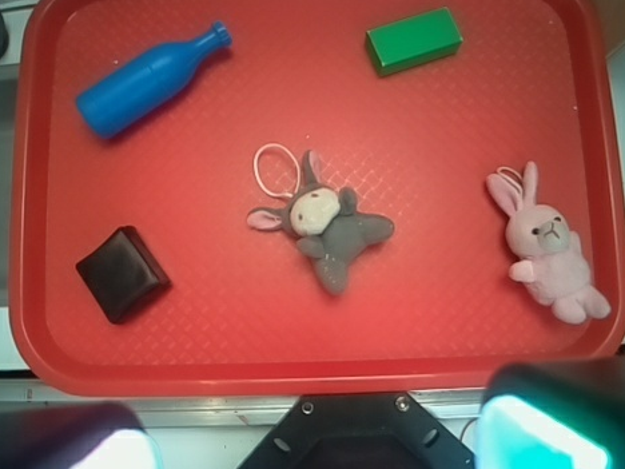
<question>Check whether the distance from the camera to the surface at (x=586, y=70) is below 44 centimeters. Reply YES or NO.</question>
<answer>YES</answer>
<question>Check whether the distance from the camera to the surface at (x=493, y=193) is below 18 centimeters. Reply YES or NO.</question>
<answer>NO</answer>
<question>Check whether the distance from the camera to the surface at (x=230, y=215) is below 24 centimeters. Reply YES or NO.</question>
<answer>NO</answer>
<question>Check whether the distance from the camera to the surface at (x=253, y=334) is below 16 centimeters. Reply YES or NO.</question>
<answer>NO</answer>
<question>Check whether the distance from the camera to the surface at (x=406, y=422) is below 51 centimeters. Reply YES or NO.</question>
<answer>YES</answer>
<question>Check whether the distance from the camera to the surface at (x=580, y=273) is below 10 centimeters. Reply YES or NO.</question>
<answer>NO</answer>
